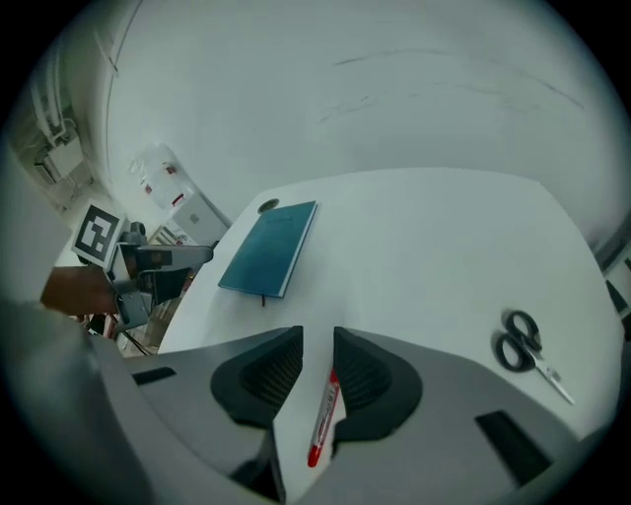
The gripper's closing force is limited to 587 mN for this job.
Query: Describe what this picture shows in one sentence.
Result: A gripper with black fingertips is over a white table holding a teal book, a red and white pen-like item, and a pair of scissors with black handles.
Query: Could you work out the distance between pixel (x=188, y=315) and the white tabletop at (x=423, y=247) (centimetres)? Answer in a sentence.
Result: My estimate is 43.4 cm.
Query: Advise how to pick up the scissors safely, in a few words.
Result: Grasp the black handles, avoiding the blades.
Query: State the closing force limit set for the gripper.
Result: The closing force limit is 587 mN.
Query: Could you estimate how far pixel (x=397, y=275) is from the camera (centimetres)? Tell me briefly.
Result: Around 17.0 cm.
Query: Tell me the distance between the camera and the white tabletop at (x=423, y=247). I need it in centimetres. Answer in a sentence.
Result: It's about 18.1 cm away.
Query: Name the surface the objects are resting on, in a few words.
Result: A white tabletop.
